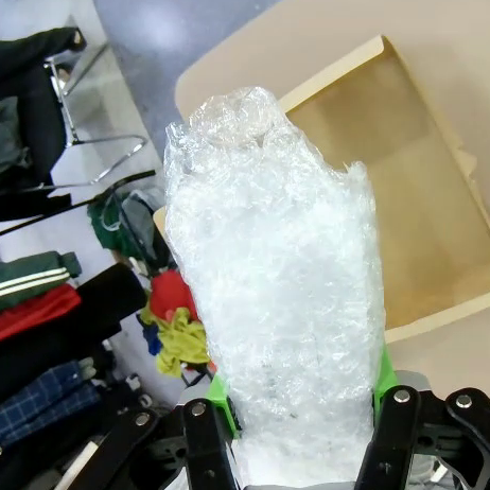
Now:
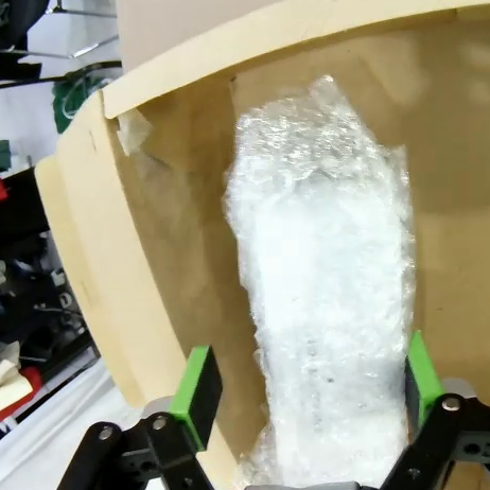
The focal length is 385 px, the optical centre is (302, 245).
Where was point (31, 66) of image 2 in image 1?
[61, 197]
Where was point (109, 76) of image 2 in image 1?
[135, 188]
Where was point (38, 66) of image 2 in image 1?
[68, 196]
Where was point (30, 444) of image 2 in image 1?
out of view
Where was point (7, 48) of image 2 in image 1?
[38, 185]
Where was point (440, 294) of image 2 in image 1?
[383, 189]
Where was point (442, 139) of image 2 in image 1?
[351, 119]
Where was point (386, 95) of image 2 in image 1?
[322, 112]
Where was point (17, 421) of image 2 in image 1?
out of view
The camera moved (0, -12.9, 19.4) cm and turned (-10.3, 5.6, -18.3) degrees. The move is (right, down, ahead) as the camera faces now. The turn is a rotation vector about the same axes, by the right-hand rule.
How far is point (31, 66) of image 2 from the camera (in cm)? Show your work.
In image 1: (61, 197)
Lens distortion: too large to triangulate
Estimated depth ≈ 121.5 cm
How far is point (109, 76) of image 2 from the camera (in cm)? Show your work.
In image 1: (135, 188)
Lens distortion: too large to triangulate
Estimated depth ≈ 122.2 cm
